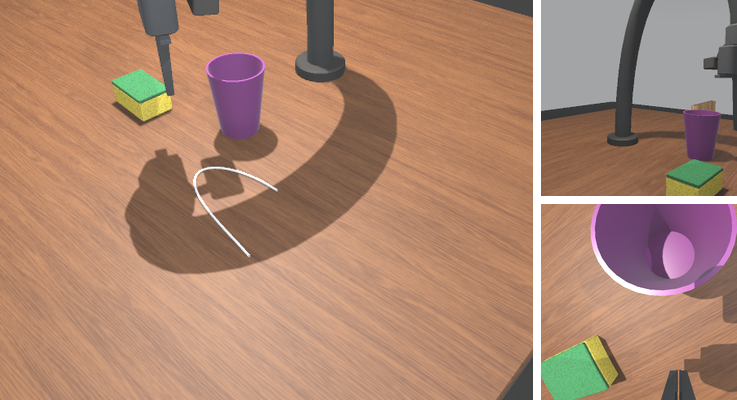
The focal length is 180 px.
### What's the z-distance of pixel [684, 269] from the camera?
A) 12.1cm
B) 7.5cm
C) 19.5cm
C) 19.5cm

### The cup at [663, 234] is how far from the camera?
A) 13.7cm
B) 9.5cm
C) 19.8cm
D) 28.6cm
C) 19.8cm

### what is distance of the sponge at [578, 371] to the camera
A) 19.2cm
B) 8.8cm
A) 19.2cm

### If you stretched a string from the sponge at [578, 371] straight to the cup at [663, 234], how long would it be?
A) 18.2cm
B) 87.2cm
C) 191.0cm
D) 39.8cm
A) 18.2cm

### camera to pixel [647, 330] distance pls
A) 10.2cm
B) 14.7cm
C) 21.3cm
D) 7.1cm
C) 21.3cm

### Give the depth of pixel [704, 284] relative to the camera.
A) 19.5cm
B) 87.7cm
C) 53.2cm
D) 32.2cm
A) 19.5cm

